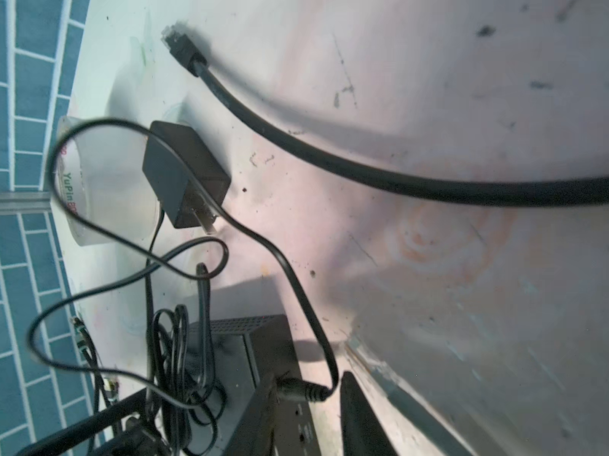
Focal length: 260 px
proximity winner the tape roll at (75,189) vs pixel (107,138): Pixel (107,138)
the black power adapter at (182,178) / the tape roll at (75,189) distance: 6.8in
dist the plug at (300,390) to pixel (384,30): 5.2in
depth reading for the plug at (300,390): 4.3in
